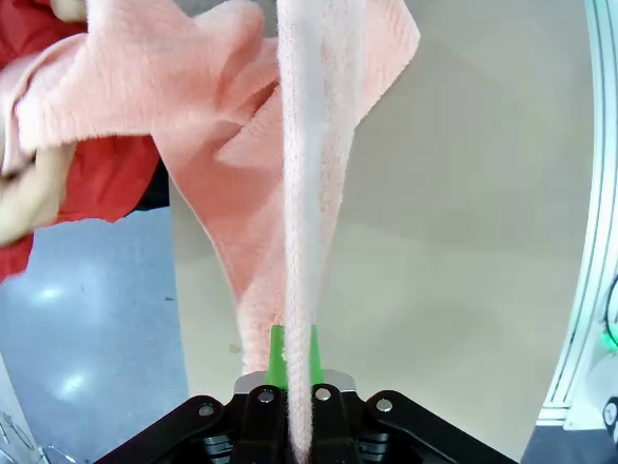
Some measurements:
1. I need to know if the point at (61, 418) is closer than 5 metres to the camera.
yes
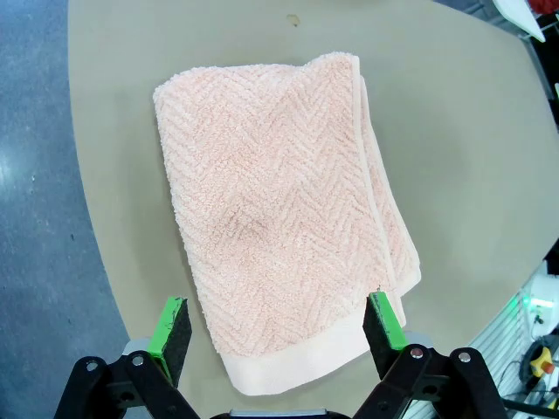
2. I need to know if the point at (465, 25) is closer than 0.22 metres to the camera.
no
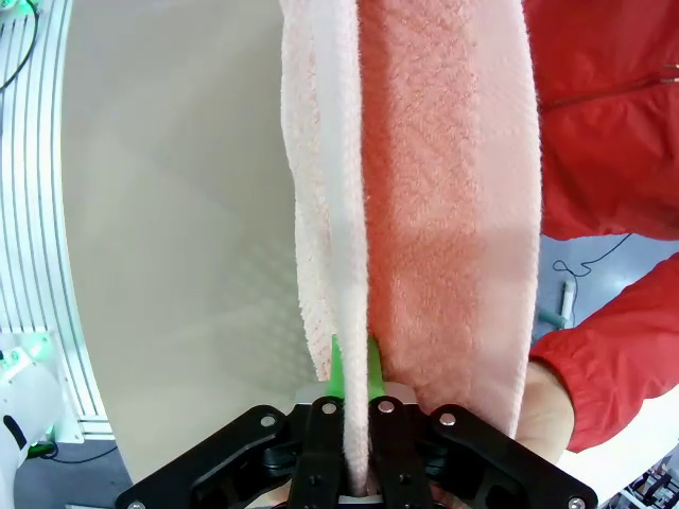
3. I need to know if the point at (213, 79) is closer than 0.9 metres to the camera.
yes
